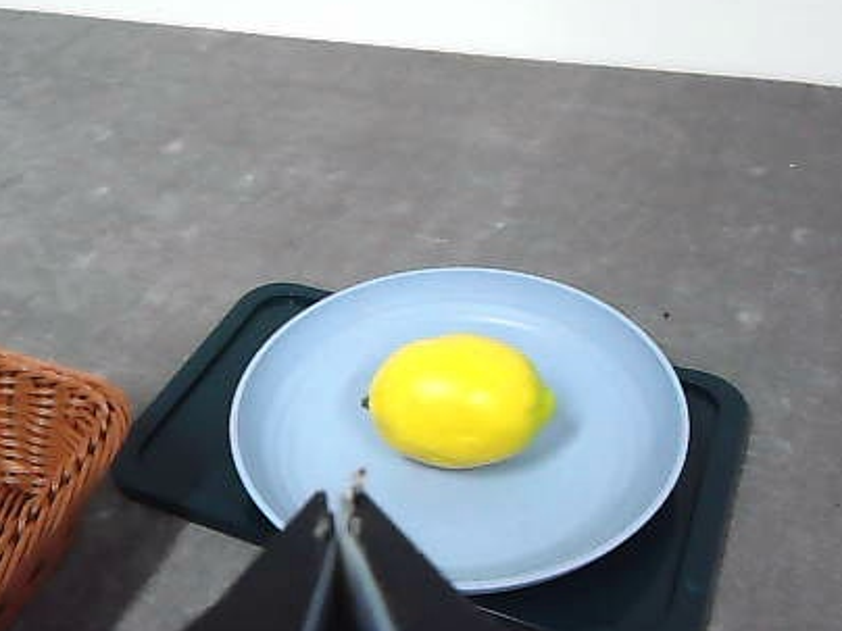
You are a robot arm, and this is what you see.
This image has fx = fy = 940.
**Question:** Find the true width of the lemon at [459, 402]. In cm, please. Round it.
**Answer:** 8 cm.

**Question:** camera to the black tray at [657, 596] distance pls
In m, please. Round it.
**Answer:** 0.36 m.

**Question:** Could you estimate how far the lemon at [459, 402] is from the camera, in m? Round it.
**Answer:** 0.39 m.

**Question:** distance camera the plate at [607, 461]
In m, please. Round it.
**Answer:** 0.41 m.

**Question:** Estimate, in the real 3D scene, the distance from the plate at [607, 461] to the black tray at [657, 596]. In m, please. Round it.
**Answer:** 0.07 m.

